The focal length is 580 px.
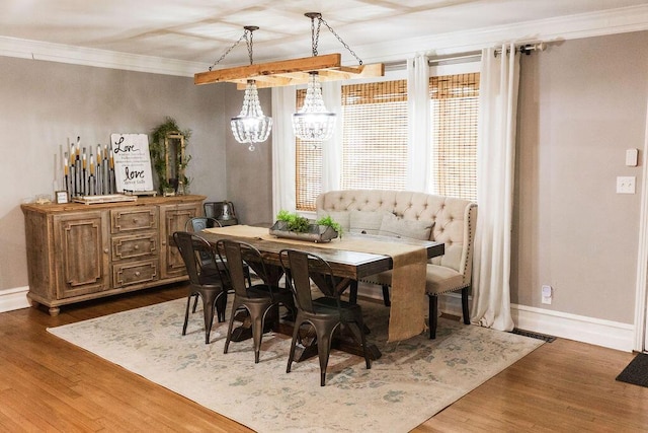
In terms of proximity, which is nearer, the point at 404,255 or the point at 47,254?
the point at 404,255

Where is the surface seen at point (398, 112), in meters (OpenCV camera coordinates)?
(0.71, -0.99, 5.49)

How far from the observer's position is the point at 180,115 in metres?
6.50

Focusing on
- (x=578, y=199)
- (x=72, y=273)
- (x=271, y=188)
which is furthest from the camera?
(x=271, y=188)

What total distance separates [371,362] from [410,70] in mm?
2658

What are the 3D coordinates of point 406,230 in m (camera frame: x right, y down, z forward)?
(0.71, 0.12, 4.98)

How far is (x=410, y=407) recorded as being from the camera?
332cm

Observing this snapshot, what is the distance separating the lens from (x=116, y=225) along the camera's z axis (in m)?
5.50

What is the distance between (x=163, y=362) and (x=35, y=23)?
277 cm

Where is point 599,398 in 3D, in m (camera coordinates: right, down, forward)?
(1.65, 1.08, 3.46)

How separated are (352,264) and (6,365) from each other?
8.16 ft

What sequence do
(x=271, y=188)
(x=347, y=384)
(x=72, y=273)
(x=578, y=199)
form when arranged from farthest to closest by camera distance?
(x=271, y=188) → (x=72, y=273) → (x=578, y=199) → (x=347, y=384)

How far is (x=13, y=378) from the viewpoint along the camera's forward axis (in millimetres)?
3736

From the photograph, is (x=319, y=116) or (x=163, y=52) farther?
(x=163, y=52)

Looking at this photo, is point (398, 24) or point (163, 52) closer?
point (398, 24)

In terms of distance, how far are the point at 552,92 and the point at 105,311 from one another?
425 cm

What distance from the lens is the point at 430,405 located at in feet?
11.0

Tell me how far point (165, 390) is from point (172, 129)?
3463 mm

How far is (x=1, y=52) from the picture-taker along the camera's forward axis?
5.11 meters

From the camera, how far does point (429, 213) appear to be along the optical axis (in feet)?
16.6

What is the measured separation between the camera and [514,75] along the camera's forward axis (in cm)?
458

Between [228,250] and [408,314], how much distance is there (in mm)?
1337

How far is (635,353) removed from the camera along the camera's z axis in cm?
421
